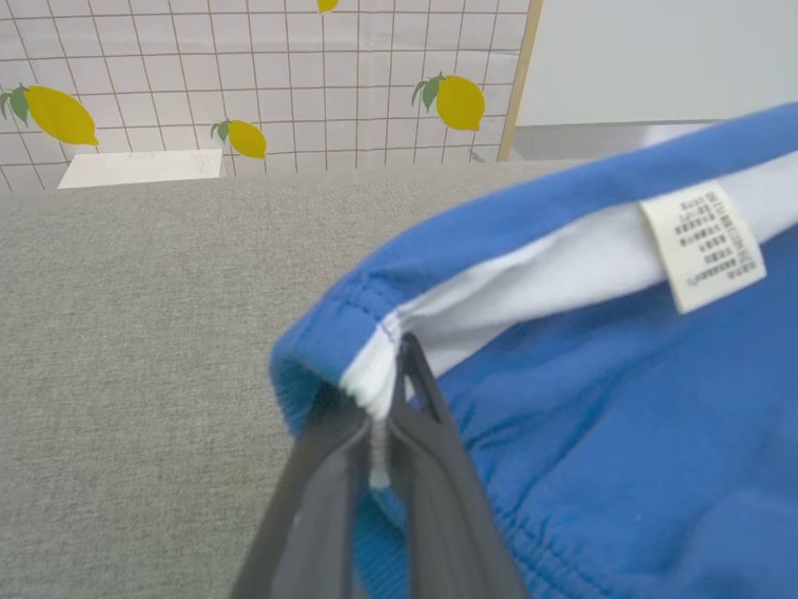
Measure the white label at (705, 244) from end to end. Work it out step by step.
Physical size: about 2.9 cm
Opposite edges: (686, 189), (724, 296)
Apparent size = sqrt((724 - 686)^2 + (296 - 189)^2) = 114 px
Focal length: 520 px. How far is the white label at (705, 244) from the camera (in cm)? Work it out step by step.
Depth = focal length * physical size / apparent size = 520 * 2.9 / 114 = 13.2 cm
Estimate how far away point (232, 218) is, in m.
0.28
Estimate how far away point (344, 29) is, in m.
0.72
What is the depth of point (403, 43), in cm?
74.3
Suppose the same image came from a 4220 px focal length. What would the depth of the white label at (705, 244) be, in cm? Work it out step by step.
Depth = focal length * physical size / apparent size = 4220 * 2.9 / 114 = 107.4 cm
